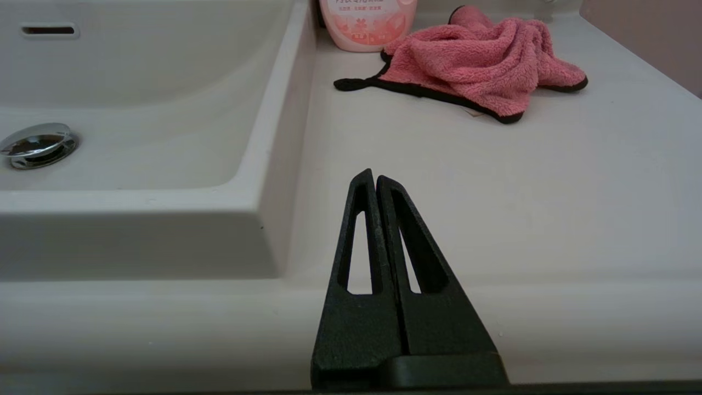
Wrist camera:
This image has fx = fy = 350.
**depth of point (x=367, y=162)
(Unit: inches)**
Its depth is about 10.5 inches.

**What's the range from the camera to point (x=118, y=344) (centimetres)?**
Roughly 17.3 centimetres.

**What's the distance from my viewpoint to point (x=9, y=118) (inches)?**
About 16.8 inches from the camera.

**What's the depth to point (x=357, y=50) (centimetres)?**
It's roughly 40.2 centimetres from the lens.

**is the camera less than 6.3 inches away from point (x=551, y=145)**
No.

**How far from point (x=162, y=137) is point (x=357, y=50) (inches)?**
Around 9.3 inches.

